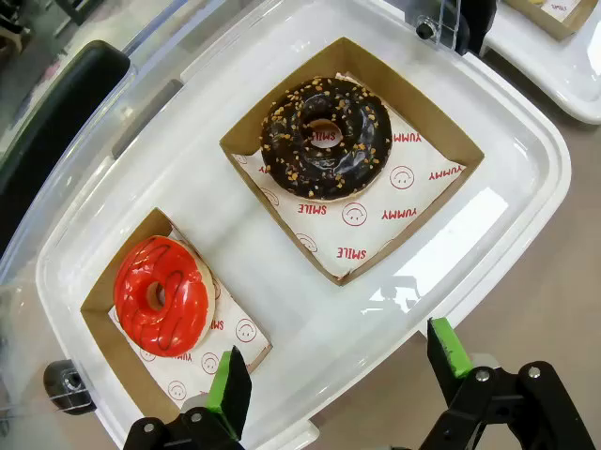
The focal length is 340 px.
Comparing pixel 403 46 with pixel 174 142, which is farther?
pixel 174 142

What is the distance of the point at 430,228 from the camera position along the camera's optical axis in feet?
0.75

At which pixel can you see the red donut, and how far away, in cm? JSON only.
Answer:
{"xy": [161, 294], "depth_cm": 24.9}

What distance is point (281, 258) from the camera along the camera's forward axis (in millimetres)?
252

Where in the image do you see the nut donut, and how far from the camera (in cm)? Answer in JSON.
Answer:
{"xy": [324, 137], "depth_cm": 23.7}

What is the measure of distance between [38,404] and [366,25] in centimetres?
56.8

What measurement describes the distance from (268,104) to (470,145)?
14.8 centimetres

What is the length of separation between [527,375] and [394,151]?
7.17 inches

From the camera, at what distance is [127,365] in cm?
25.3

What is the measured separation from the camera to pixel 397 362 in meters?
0.23

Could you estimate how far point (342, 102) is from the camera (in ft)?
0.73

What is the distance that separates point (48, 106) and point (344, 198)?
18.6 cm

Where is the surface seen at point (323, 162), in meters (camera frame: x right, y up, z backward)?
(0.016, 0.045, -0.223)

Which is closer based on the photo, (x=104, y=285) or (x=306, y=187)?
(x=306, y=187)

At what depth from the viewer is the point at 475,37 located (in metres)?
0.19

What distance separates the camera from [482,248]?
21.3 centimetres

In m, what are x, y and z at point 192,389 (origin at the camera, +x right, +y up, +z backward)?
(-0.090, -0.134, -0.254)

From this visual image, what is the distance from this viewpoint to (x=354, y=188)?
0.22 meters

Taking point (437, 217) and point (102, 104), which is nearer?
point (102, 104)
